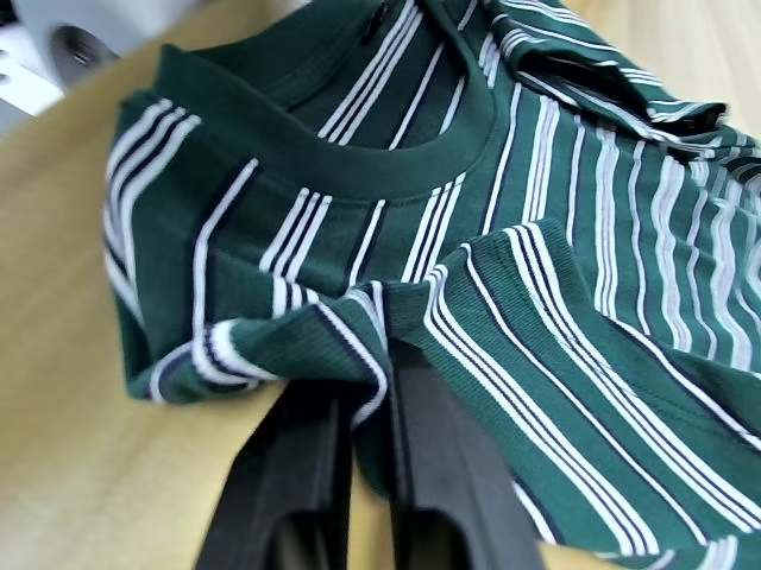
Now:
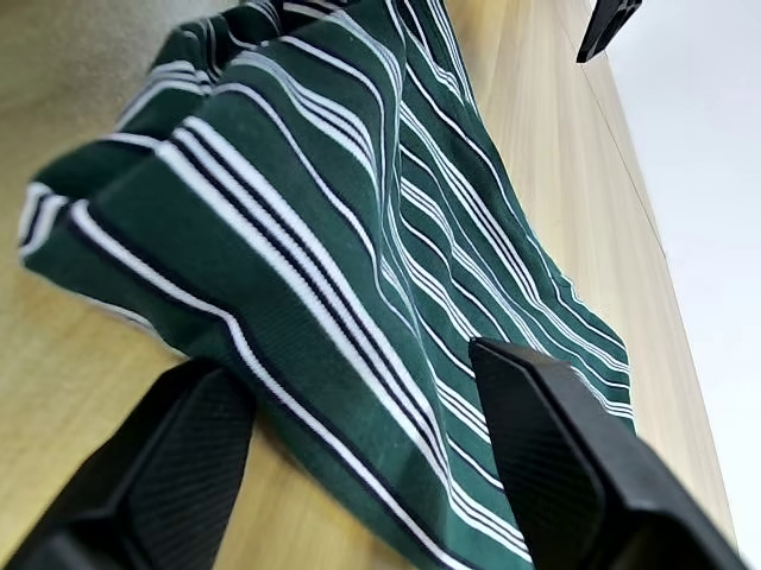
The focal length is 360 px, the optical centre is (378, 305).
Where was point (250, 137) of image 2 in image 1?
moved
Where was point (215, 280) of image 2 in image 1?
moved
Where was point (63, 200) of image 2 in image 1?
moved
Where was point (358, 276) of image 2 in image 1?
moved
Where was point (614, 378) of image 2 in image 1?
out of view
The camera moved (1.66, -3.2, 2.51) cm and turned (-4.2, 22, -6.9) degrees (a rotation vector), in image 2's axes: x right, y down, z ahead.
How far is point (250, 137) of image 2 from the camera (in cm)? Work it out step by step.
Same point in image 1: it moved, so can't triangulate
Estimated depth ≈ 8.1 cm
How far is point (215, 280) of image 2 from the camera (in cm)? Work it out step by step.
Same point in image 1: it moved, so can't triangulate
Estimated depth ≈ 8.0 cm
